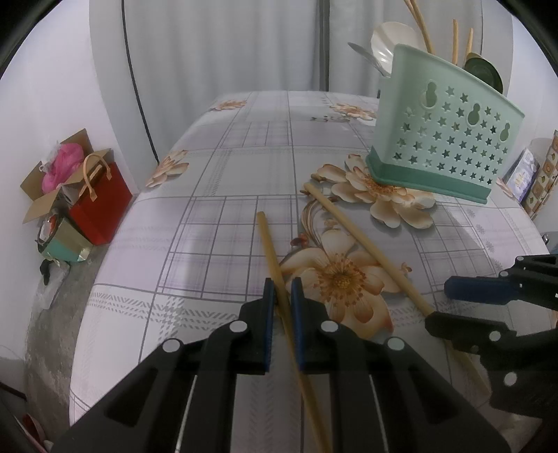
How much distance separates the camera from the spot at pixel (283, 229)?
16.3 cm
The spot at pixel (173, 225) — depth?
16.8 cm
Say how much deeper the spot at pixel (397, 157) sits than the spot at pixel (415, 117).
3.6 cm
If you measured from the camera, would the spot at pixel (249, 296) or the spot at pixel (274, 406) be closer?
the spot at pixel (274, 406)
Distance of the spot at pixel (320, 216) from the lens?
17.1 cm
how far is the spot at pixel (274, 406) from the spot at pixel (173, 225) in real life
15.4 cm
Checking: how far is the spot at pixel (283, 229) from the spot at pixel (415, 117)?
15.6 cm
